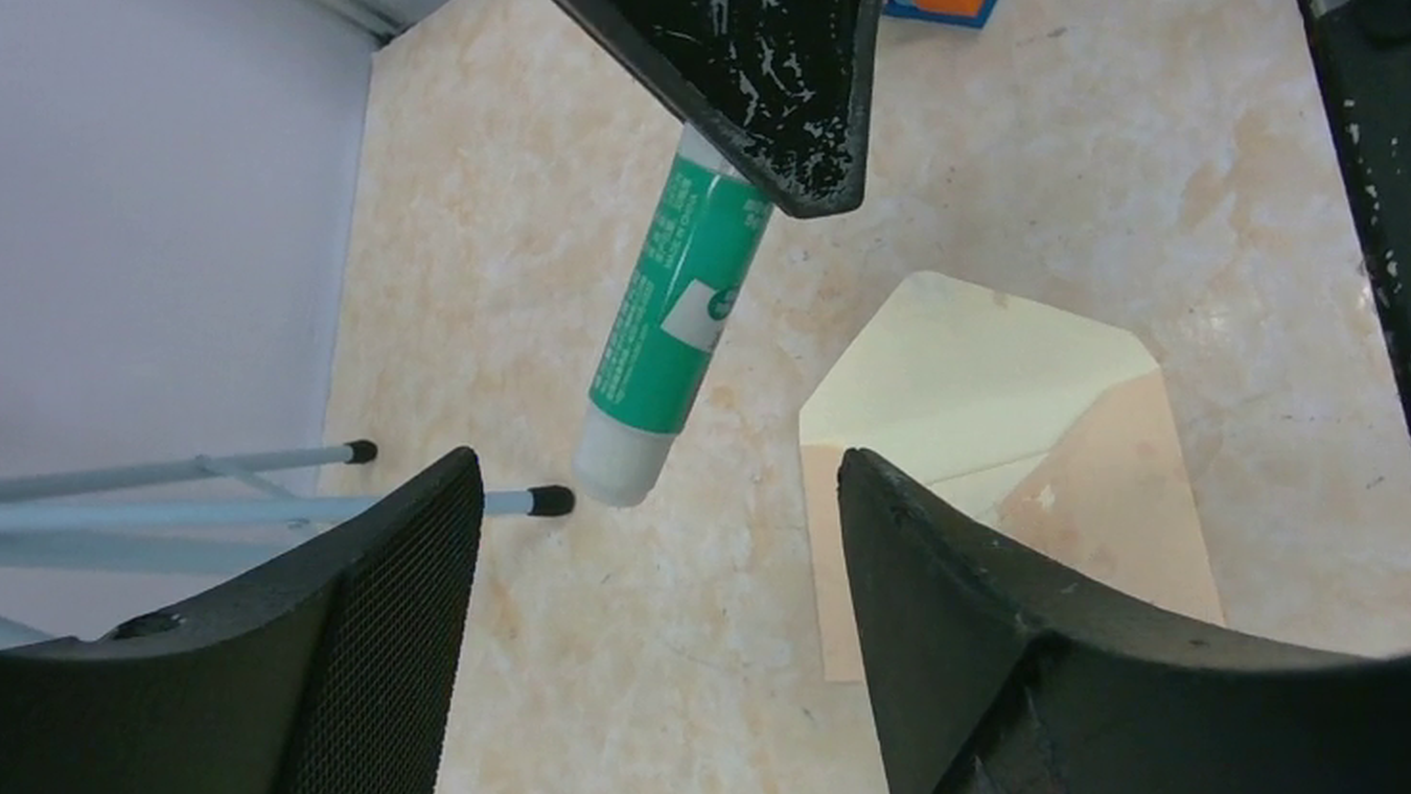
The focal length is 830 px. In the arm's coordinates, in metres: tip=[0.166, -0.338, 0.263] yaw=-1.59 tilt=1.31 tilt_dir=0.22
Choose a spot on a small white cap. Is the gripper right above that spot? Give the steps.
Small white cap: at (622, 455)
Where the gripper would land: (664, 472)
Offset right in the picture ≈ -0.007 m
Offset up in the picture ≈ 0.004 m
Picture right, in the arm's axes = (cos(yaw), sin(yaw)) = (cos(-1.59), sin(-1.59)) = (-0.019, -1.000)
Picture up, in the arm's axes = (-sin(yaw), cos(yaw)) = (1.000, -0.019)
Move = offset right * picture right + offset up * picture up = -0.007 * (-0.019, -1.000) + 0.004 * (1.000, -0.019) = (0.004, 0.007) m
Goal = tip + move = (0.166, -0.338) + (0.004, 0.007) = (0.170, -0.331) m
Distance to move = sqrt(0.004^2 + 0.007^2) = 0.008 m
Lined up (within 0.02 m)? 0.008 < 0.02, so yes
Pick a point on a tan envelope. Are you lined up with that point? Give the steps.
Tan envelope: at (1001, 394)
Where the gripper would land: (664, 472)
Offset right in the picture ≈ -0.018 m, after correcting for the viewing angle (in raw pixels, the point is right of the landing spot)
Offset up in the picture ≈ 0.078 m
Picture right, in the arm's axes = (cos(yaw), sin(yaw)) = (cos(-1.59), sin(-1.59)) = (-0.019, -1.000)
Picture up, in the arm's axes = (-sin(yaw), cos(yaw)) = (1.000, -0.019)
Move = offset right * picture right + offset up * picture up = -0.018 * (-0.019, -1.000) + 0.078 * (1.000, -0.019) = (0.078, 0.017) m
Goal = tip + move = (0.166, -0.338) + (0.078, 0.017) = (0.244, -0.321) m
Distance to move = sqrt(0.078^2 + 0.017^2) = 0.080 m
Lined up (within 0.02 m)? 0.080 >= 0.02, so no
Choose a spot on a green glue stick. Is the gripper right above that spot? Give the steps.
Green glue stick: at (706, 229)
Where the gripper would land: (664, 472)
Offset right in the picture ≈ 0.022 m
Offset up in the picture ≈ 0.035 m
Picture right, in the arm's axes = (cos(yaw), sin(yaw)) = (cos(-1.59), sin(-1.59)) = (-0.019, -1.000)
Picture up, in the arm's axes = (-sin(yaw), cos(yaw)) = (1.000, -0.019)
Move = offset right * picture right + offset up * picture up = 0.022 * (-0.019, -1.000) + 0.035 * (1.000, -0.019) = (0.035, -0.023) m
Goal = tip + move = (0.166, -0.338) + (0.035, -0.023) = (0.201, -0.361) m
Distance to move = sqrt(0.035^2 + (-0.023)^2) = 0.042 m
Lined up (within 0.02 m)? 0.042 >= 0.02, so no
